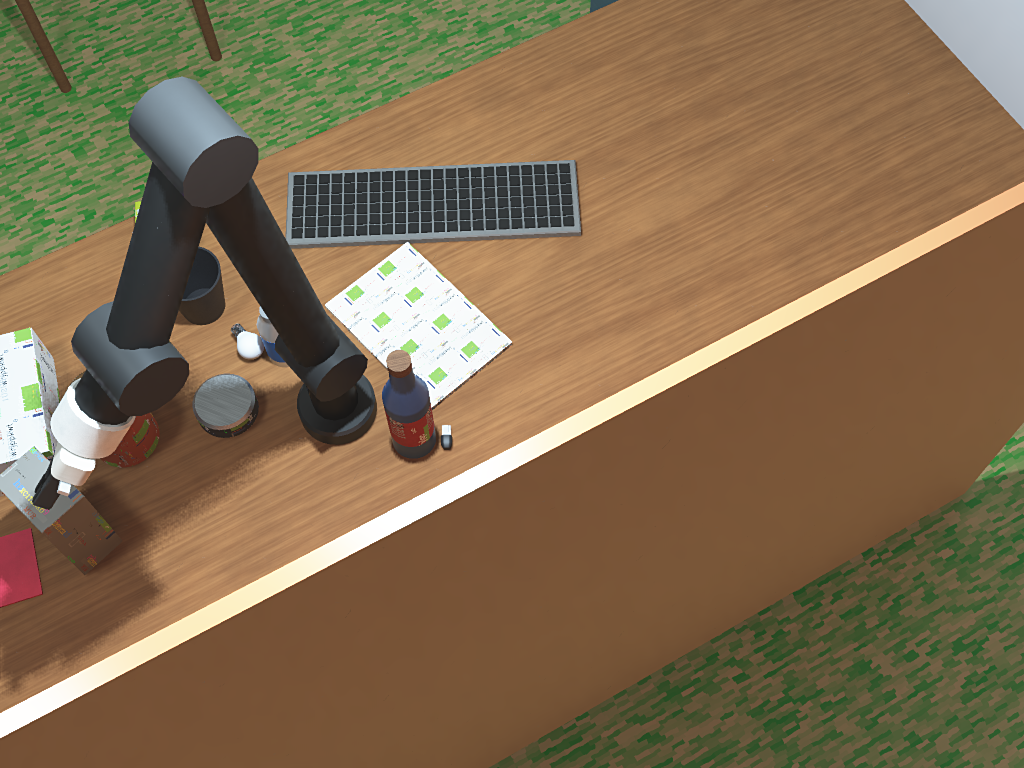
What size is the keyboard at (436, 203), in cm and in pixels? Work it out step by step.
True size ~ 43.1 cm
Opposite edges: (287, 210), (577, 197)
Size in pixels = sqrt((577 - 287)**2 + (210 - 197)**2) = 290 px
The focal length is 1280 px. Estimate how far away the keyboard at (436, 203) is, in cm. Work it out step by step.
Distance from the camera = focal length * true size / size in pixels = 1280 * 43.1 / 290 = 190.2 cm
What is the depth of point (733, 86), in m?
2.00
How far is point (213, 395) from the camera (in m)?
1.74
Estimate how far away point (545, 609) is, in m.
1.69
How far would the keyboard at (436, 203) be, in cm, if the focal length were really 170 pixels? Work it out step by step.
Distance from the camera = focal length * true size / size in pixels = 170 * 43.1 / 290 = 25.3 cm
